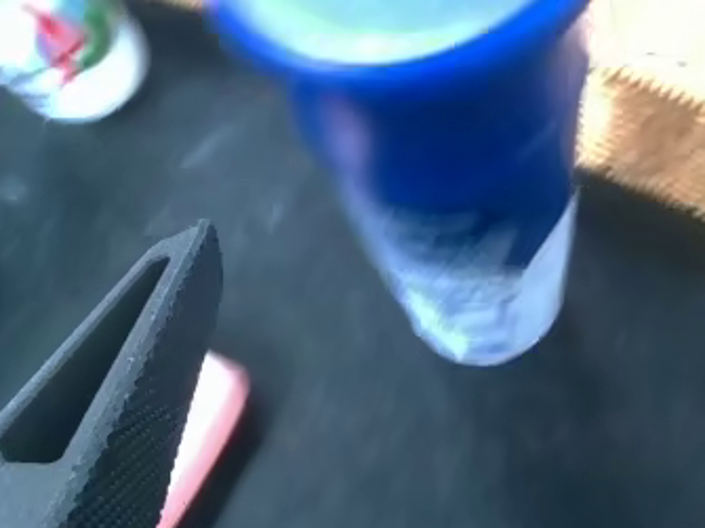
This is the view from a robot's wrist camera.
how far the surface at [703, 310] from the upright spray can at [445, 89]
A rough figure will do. 0.18 m
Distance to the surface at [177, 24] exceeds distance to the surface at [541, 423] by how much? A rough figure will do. 0.09 m
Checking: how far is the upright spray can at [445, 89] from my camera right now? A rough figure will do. 0.07 m
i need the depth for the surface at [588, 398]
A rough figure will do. 0.22 m
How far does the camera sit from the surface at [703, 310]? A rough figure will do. 0.21 m
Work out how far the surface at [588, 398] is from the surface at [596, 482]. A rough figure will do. 0.03 m
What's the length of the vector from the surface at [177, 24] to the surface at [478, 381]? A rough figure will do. 0.20 m
